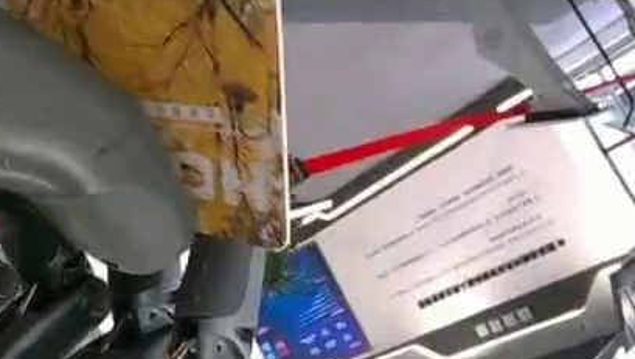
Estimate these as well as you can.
Q1. Between the spot at pixel column 528, row 230 and the spot at pixel column 451, row 341, what's the distance, in feet? Answer in JSON.
A1. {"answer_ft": 3.7}

Q2. Depth estimate for the spot at pixel column 528, row 230, please. (Unit: feet) Answer in JSON.
A2. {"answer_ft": 19.7}

Q3. If I'm looking through this camera, how far away is the spot at pixel column 451, row 341, in feet? Answer in JSON.
A3. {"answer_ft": 19.2}

Q4. i need the depth for the spot at pixel column 365, row 296
(Unit: feet) Answer in JSON.
A4. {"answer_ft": 19.8}

